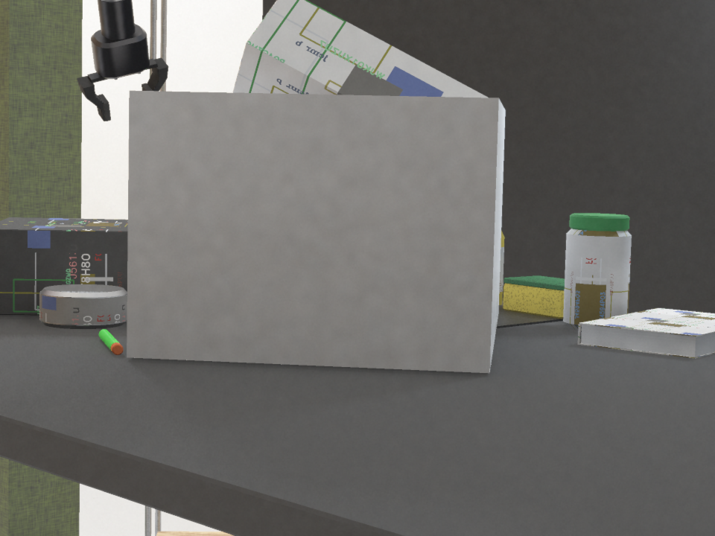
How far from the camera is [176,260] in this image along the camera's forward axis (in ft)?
3.752

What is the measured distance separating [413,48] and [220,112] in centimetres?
102.4

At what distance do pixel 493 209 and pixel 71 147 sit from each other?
1.793m

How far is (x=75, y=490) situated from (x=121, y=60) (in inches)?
47.83

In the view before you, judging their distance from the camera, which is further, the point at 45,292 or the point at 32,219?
the point at 32,219

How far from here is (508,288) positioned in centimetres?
153.8

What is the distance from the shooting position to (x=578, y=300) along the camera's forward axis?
1.405m

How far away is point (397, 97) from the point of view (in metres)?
1.111

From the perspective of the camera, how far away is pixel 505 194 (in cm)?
200.0

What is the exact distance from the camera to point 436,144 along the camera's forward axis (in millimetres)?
1110

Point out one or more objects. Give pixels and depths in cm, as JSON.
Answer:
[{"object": "can", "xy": [83, 306], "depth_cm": 132.7}, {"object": "pen", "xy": [111, 342], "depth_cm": 119.8}]

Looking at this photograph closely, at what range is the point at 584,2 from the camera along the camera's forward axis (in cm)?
188.7

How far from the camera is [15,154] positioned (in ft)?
8.766

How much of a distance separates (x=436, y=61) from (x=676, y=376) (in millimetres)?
1030

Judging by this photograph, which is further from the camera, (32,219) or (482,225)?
(32,219)

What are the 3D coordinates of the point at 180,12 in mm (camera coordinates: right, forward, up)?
(-539, 4245, 779)

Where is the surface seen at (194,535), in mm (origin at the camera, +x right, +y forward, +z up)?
(-350, 2983, -573)

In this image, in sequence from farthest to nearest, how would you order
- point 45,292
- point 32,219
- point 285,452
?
point 32,219, point 45,292, point 285,452
